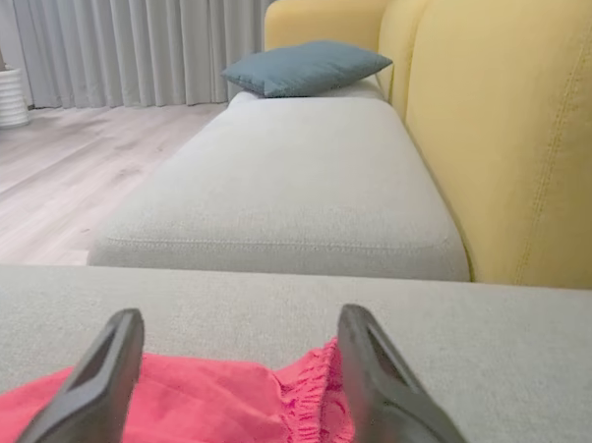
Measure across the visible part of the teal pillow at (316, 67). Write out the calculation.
Physical span ~ 52.6 cm
Endpoints: (234, 83), (382, 55)
Span in the image = sqrt((382 - 234)**2 + (83 - 55)**2) = 151 px
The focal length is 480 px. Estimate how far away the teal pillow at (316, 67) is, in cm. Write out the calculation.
Distance = focal length * physical span / span in the image = 480 * 52.6 / 151 = 167.2 cm
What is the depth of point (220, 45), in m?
3.58
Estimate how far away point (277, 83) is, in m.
1.60
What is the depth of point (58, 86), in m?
3.95
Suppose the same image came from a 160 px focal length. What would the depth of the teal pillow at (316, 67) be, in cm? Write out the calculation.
Distance = focal length * physical span / span in the image = 160 * 52.6 / 151 = 55.7 cm
